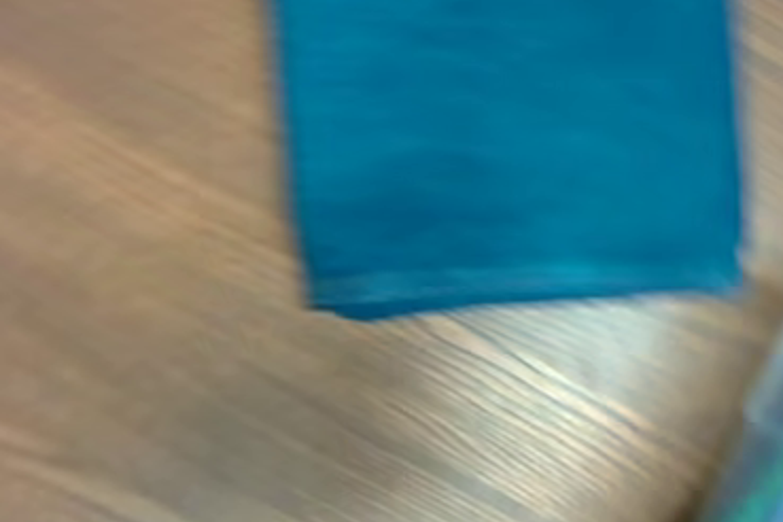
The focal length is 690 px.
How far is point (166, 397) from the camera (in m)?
0.360
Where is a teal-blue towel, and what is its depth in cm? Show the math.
Position in the image: (510, 81)
Edge pixels: (284, 135), (735, 108)
Apparent span = √((735 − 284)² + (135 − 108)²) = 452 px
Real span ≈ 21.5 cm
Distance from the camera = focal length × real span ÷ apparent span = 690 × 21.5 ÷ 452 = 32.8 cm
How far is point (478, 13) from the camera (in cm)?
32.3
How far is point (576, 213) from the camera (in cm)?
32.3
